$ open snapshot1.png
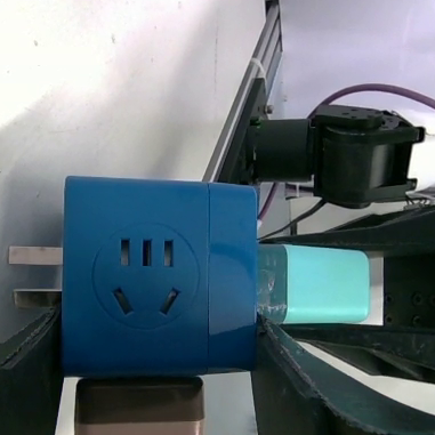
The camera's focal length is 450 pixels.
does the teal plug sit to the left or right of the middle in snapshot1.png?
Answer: right
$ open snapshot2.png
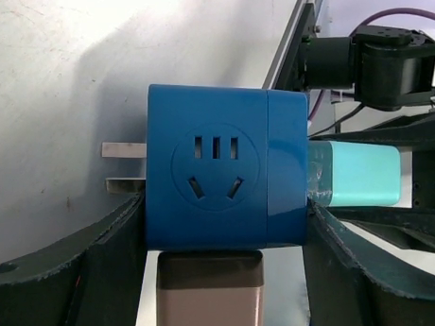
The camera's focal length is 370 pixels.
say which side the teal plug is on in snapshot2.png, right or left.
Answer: right
